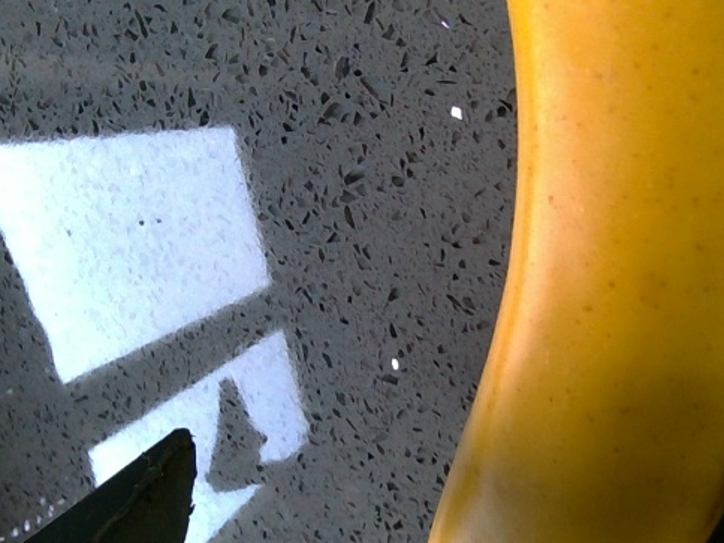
**what is distance of the banana @ (646, 295) to the camera
In m, please. Round it.**
~0.07 m

**With depth held fixed, what translation aligns the gripper with the banana @ (646, 295), in m? Round it.**
0.02 m right; 0.04 m up

